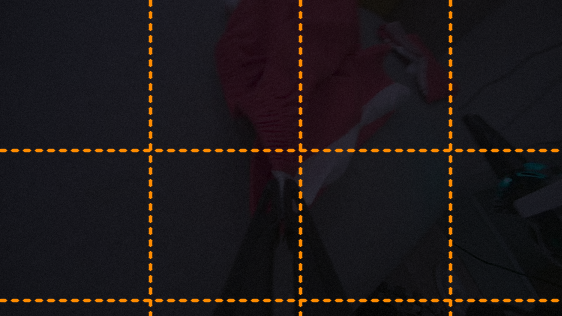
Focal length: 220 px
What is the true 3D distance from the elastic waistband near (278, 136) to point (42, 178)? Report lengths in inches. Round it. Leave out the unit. 5
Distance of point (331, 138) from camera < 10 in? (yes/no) yes
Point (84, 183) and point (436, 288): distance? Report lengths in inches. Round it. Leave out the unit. 38
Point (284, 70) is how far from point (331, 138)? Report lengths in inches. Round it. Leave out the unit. 3
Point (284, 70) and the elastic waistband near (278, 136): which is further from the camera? point (284, 70)
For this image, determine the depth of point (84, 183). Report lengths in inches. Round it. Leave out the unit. 5
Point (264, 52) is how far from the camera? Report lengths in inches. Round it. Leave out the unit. 7
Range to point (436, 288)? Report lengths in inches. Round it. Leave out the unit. 28
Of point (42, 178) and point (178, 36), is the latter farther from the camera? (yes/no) yes
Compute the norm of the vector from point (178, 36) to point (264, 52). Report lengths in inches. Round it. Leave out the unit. 3
